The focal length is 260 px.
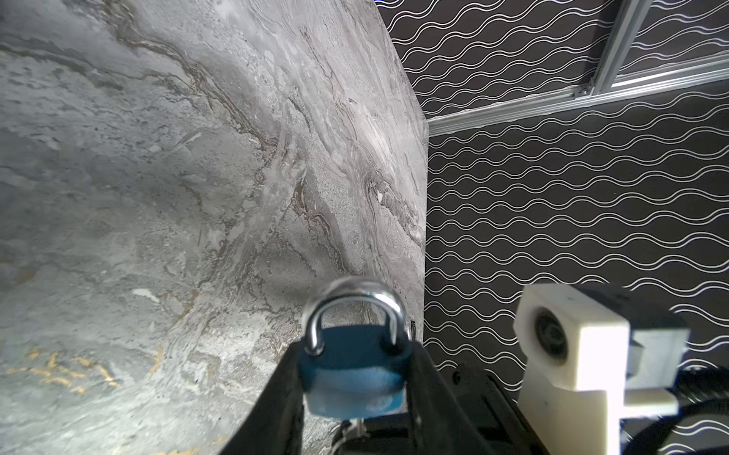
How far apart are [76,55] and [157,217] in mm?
80

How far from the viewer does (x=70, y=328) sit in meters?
0.12

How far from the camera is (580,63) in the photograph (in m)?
0.56

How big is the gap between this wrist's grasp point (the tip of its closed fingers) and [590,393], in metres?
0.10

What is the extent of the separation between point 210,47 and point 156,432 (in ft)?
0.76

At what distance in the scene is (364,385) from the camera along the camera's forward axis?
7.9 centimetres

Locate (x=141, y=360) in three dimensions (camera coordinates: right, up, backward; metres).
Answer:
(-0.119, -0.077, -0.140)

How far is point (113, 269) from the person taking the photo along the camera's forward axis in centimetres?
13.2

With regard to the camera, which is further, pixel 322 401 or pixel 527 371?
pixel 527 371

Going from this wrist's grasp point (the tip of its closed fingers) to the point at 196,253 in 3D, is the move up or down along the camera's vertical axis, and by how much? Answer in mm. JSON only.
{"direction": "up", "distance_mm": 26}

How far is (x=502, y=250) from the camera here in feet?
2.02

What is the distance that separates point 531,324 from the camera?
4.65 inches

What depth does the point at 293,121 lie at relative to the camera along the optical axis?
25.3 cm

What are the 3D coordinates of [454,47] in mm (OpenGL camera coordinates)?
(210, 338, -557)

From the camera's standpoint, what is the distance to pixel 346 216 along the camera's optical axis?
333 mm

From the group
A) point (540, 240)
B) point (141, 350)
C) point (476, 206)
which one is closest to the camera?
point (141, 350)

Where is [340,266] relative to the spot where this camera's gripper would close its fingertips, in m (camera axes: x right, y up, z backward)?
(-0.022, -0.011, -0.221)

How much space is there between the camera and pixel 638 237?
0.50 m

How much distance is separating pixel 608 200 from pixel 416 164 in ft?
1.35

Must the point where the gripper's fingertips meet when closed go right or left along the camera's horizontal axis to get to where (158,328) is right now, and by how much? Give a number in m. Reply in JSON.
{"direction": "left", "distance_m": 0.115}

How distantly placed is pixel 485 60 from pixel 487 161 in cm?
23.5

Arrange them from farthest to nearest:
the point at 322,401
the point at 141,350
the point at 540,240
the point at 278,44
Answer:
the point at 540,240 → the point at 278,44 → the point at 141,350 → the point at 322,401

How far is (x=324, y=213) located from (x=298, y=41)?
17.0 cm

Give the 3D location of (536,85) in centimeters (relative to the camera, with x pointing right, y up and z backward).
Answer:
(44.0, 29.2, -62.7)

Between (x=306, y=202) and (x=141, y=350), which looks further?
(x=306, y=202)

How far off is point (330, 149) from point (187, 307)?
20.7 centimetres
